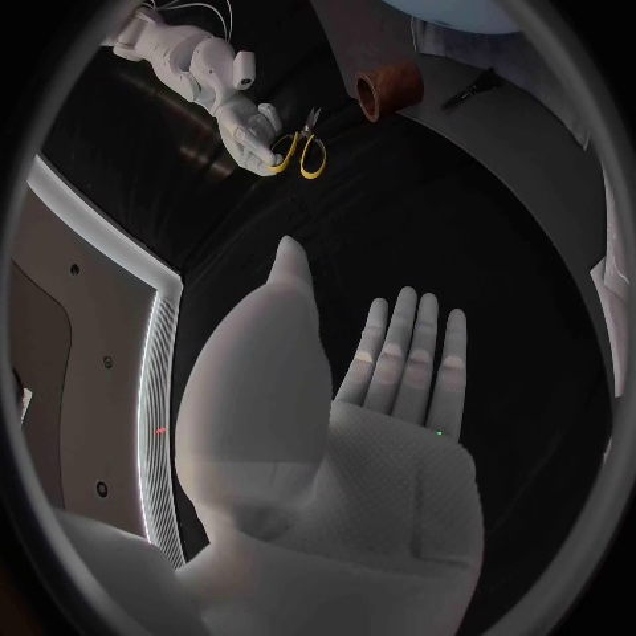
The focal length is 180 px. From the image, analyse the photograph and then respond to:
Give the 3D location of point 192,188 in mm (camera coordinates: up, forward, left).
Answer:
(706, 925, 859)

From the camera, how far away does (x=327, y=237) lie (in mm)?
665

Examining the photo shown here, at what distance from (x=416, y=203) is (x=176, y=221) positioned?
153.0 cm

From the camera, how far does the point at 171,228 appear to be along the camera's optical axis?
3.475ft

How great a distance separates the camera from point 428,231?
47.1 cm

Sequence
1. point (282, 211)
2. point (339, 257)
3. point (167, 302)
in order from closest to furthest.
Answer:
point (339, 257)
point (282, 211)
point (167, 302)

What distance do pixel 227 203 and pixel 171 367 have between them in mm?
1083

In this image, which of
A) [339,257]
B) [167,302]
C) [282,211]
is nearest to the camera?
[339,257]

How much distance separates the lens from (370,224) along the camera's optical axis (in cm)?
58.5

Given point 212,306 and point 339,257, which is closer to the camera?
point 339,257

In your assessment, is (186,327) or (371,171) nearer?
(371,171)

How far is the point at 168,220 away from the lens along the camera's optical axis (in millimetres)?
1008

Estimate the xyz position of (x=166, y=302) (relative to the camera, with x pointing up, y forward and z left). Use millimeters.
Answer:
(108, 1200, 1294)

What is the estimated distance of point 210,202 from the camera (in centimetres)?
103.5

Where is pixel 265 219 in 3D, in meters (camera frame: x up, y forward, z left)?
(0.445, 0.927, 0.302)

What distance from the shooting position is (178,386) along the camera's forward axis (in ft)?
3.30

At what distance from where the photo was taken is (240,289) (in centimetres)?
89.4

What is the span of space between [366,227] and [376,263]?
0.429 ft

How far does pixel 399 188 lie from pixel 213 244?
127.6 cm

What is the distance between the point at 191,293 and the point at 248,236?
0.69 m

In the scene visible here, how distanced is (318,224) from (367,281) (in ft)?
1.04

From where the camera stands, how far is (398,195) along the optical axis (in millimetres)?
551

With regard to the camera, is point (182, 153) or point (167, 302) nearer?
point (182, 153)
